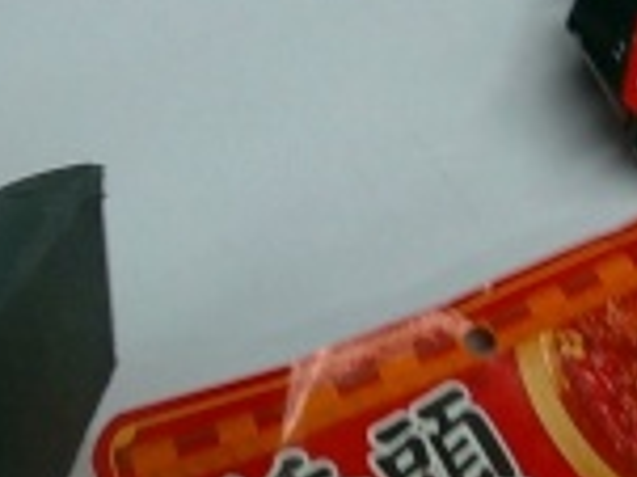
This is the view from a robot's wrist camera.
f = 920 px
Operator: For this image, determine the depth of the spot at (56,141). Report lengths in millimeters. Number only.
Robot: 239
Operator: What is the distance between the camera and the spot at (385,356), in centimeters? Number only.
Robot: 20.1
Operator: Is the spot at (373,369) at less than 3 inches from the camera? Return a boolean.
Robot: False
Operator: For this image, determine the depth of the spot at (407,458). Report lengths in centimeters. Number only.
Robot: 18.8
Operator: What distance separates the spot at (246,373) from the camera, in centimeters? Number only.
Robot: 20.6
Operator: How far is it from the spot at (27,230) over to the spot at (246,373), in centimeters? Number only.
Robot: 11.8
